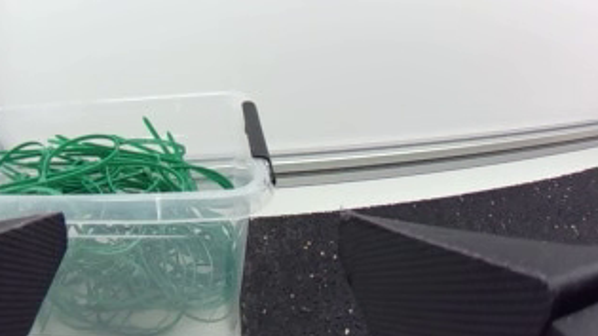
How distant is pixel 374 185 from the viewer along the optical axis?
0.609 m

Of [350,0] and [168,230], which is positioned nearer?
[168,230]

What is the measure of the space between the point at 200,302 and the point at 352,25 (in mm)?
403

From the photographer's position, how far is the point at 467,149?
63.6 centimetres

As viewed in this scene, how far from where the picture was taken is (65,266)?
282 mm

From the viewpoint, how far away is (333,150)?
2.022 feet

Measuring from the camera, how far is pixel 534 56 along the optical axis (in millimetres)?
635

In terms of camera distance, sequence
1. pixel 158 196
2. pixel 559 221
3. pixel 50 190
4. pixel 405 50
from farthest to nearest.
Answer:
pixel 405 50, pixel 559 221, pixel 50 190, pixel 158 196

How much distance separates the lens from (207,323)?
0.342m

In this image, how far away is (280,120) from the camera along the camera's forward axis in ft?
1.968

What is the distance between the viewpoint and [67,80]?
20.12 inches

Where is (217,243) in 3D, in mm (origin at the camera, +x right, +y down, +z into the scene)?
(-54, 52, 287)

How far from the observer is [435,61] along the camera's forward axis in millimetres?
603

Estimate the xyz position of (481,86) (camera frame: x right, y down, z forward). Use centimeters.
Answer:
(29.7, -11.8, 63.9)

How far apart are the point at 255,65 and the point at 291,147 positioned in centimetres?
13.2

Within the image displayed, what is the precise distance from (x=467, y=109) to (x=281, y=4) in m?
0.343

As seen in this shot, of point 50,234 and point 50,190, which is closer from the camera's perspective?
point 50,234

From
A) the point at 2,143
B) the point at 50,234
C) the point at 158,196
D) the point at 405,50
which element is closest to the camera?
the point at 50,234

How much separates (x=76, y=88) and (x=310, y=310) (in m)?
0.414

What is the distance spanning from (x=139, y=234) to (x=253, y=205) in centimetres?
8.0

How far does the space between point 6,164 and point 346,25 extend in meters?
0.445

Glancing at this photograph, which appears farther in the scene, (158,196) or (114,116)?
(114,116)

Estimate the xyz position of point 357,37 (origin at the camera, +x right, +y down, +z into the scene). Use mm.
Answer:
(84, -173, 562)
